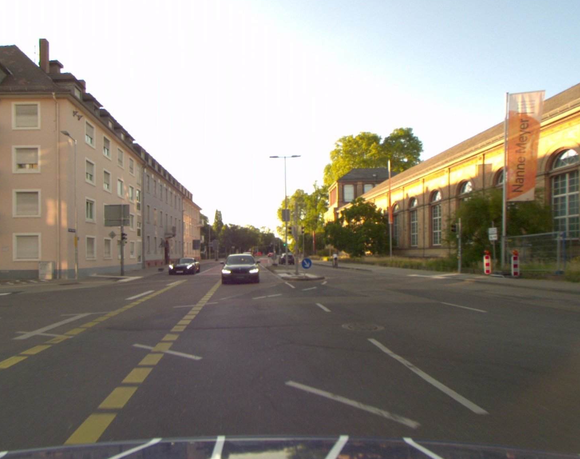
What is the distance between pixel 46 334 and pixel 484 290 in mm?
17688

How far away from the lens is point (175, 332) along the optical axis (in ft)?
23.8

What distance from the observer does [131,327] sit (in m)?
7.65

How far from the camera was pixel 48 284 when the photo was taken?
682 inches

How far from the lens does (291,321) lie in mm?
8934

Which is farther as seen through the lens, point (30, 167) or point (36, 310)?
point (30, 167)

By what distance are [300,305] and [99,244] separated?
19217 millimetres

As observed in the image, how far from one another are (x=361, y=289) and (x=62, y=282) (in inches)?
634

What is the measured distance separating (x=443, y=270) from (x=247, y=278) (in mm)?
15767

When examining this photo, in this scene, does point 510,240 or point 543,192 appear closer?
point 510,240

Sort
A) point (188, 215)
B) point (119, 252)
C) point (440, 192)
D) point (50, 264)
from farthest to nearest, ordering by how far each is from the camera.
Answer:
point (188, 215) → point (440, 192) → point (119, 252) → point (50, 264)

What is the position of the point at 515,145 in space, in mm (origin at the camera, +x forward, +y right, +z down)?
(23183, 11909, -4489)

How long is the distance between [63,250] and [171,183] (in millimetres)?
29281

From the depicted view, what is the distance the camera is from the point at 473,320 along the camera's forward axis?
32.1 feet

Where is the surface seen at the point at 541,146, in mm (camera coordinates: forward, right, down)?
(28376, 16103, -5321)

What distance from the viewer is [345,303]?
39.7ft

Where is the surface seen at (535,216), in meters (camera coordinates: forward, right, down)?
(23.60, 13.30, -0.58)

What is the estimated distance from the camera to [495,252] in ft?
82.4

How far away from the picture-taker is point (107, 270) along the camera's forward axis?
1020 inches

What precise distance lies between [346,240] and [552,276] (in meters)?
29.4

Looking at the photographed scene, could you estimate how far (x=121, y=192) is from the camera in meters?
30.2

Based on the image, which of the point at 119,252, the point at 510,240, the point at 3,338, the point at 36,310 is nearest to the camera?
the point at 3,338
